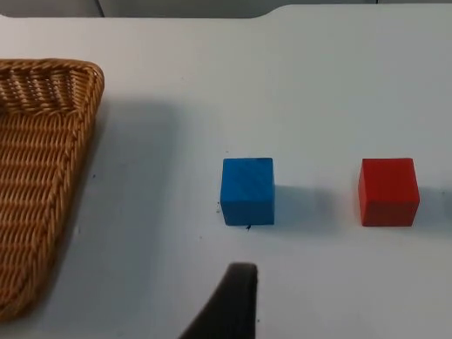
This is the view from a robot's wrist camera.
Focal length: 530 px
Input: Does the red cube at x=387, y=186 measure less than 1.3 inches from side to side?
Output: No.
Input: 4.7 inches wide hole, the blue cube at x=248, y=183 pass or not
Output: Yes.
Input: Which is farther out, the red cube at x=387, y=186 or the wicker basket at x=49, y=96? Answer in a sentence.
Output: From the camera's viewpoint, the farther of the red cube at x=387, y=186 and the wicker basket at x=49, y=96 is the wicker basket.
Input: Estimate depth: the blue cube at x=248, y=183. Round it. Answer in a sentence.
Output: The picture puts the blue cube at x=248, y=183 at a depth of 20 inches.
